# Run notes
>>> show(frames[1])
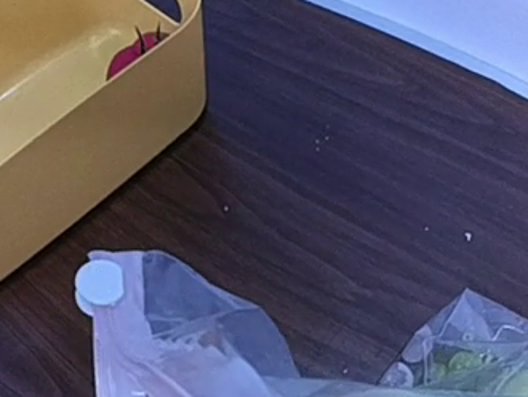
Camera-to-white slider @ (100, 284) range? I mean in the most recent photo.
15.2 cm
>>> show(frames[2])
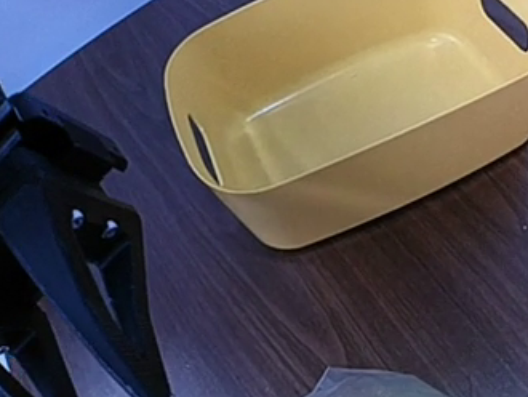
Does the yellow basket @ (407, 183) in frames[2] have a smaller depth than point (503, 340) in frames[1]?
no
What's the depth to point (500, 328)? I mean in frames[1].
34.0 cm
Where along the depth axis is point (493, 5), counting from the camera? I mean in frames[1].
43.1 cm
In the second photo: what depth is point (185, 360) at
44.1 cm
